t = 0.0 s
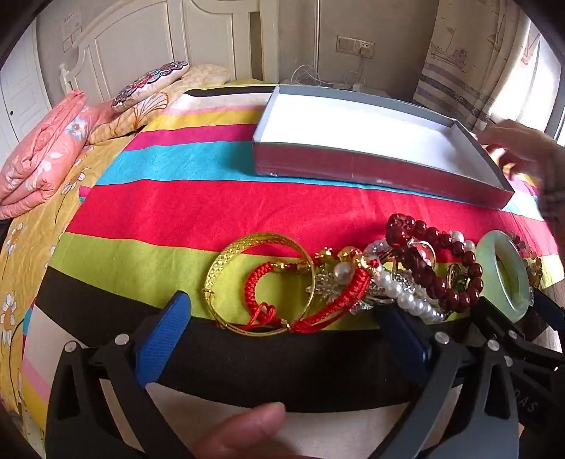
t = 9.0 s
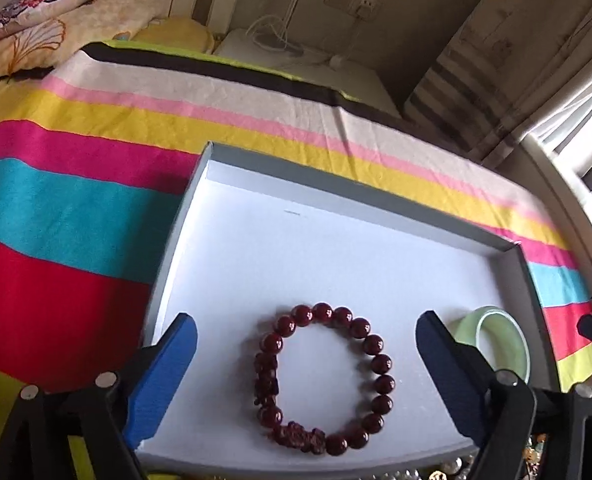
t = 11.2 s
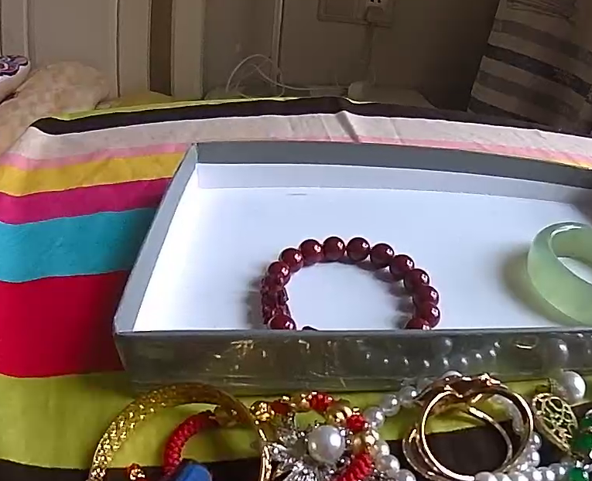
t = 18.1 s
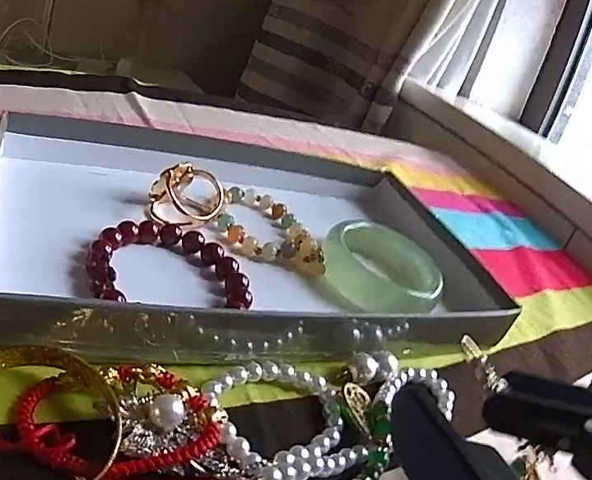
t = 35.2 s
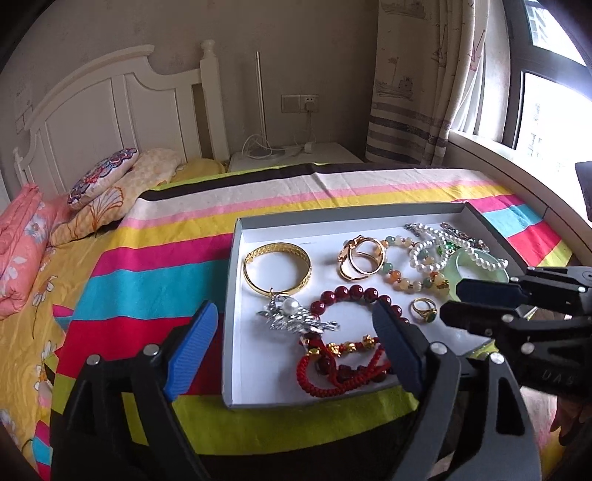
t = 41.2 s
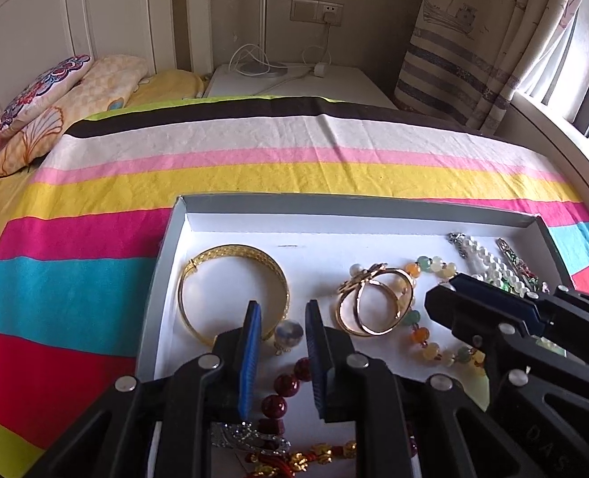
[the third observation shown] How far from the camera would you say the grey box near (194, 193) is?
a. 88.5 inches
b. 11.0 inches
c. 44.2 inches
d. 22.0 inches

b

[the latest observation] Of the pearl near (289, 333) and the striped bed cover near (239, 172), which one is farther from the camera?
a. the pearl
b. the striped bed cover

b

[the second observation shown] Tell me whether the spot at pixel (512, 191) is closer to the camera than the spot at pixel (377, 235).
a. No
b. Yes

a

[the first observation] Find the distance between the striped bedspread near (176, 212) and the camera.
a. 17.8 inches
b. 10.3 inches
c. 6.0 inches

c

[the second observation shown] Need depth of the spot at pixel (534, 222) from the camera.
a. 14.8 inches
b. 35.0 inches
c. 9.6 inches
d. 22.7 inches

a

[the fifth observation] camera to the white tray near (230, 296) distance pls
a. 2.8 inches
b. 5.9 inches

b

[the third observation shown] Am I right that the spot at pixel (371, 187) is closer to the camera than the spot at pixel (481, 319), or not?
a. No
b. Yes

a

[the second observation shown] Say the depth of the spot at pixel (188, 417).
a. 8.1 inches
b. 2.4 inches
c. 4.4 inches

c

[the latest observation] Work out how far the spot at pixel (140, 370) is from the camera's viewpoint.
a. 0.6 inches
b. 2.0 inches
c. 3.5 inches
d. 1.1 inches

c

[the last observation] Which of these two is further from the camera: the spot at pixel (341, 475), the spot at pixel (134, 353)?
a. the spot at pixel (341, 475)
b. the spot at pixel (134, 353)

b

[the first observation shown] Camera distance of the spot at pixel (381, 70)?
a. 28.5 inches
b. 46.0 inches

a

